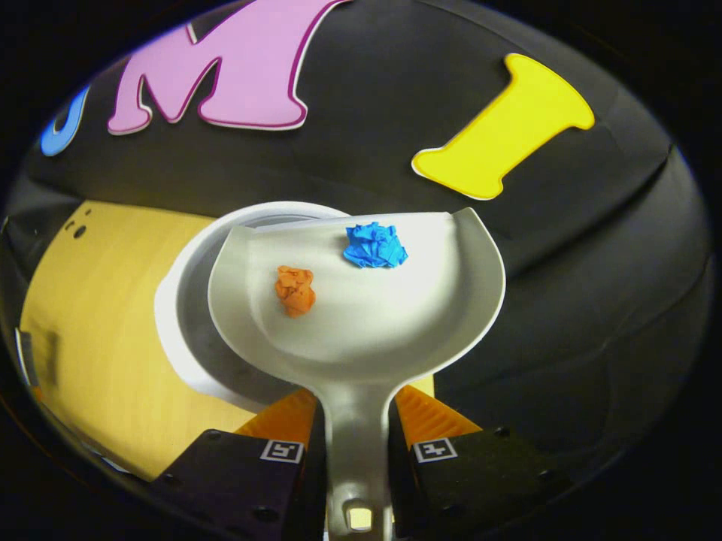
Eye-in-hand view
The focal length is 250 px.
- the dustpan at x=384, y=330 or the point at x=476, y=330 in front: point at x=476, y=330
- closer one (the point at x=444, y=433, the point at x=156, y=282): point at x=444, y=433
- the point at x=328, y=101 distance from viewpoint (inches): 8.0
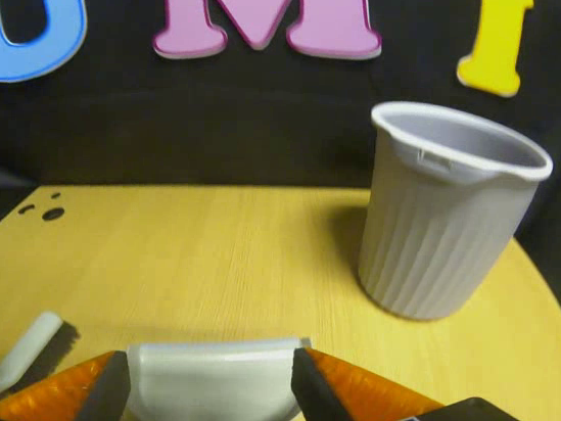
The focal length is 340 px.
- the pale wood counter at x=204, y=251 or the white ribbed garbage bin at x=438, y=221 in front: white ribbed garbage bin
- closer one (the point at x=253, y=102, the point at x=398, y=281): point at x=398, y=281
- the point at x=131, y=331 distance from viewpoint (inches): 13.3
